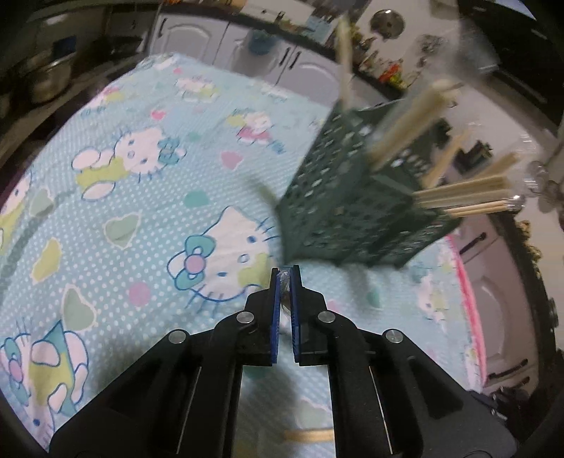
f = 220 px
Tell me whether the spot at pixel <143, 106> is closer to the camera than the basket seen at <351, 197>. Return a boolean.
False
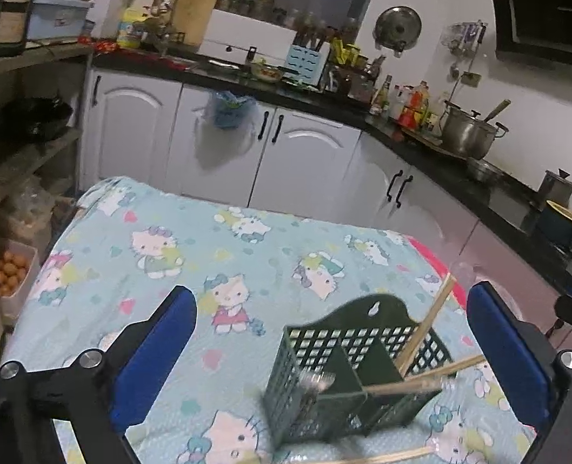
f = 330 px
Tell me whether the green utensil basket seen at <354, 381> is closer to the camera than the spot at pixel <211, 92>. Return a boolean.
True
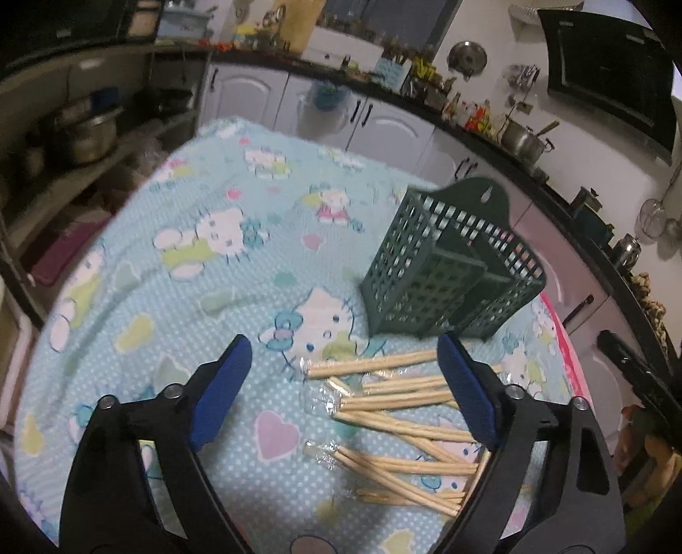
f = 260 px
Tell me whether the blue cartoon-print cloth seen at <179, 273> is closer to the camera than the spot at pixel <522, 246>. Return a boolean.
True
